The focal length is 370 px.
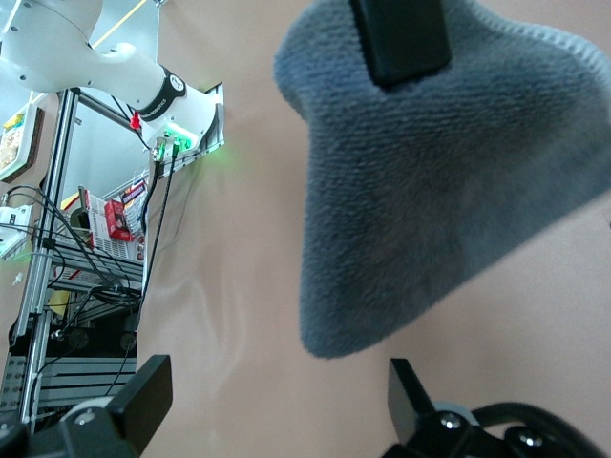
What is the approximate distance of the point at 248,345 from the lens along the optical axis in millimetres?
642

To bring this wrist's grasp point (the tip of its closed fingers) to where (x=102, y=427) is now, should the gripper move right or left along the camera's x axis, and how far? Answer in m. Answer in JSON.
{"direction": "left", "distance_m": 0.046}

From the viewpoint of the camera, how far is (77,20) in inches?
24.96

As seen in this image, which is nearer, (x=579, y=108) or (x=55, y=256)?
(x=579, y=108)

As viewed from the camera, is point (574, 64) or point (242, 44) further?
point (242, 44)

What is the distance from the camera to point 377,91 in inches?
3.42

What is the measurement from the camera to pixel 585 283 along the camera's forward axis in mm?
423

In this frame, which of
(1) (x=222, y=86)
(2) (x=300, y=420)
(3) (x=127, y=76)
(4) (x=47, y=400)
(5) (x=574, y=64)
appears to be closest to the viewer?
(5) (x=574, y=64)

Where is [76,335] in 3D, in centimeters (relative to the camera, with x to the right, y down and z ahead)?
(-86.2, 39.2, 136.6)

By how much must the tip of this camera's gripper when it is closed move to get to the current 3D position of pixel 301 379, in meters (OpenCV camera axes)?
(0.000, 0.172, 0.411)

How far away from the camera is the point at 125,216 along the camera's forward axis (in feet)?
6.77

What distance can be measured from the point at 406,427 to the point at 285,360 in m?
0.50

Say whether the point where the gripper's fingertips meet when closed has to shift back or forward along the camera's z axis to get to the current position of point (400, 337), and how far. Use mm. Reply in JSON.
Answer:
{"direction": "forward", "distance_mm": 351}

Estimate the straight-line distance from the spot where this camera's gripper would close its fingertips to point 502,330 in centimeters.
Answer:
38.9

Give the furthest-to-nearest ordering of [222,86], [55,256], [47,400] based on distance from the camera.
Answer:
[55,256] > [47,400] > [222,86]

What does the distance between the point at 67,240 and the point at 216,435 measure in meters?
1.12

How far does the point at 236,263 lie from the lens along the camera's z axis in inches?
28.01

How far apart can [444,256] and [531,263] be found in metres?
0.41

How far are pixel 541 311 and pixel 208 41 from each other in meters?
0.99

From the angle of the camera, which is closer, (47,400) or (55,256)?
(47,400)

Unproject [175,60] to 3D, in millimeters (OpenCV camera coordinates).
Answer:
(-384, -492, 1062)

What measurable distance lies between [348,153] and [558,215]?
0.08 metres

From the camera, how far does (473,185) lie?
110mm

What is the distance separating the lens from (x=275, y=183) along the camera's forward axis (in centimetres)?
71.9

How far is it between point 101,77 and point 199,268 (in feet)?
1.35

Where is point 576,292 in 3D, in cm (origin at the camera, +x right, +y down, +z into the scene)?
(31.2, 7.2, 42.6)

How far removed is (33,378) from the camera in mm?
1186
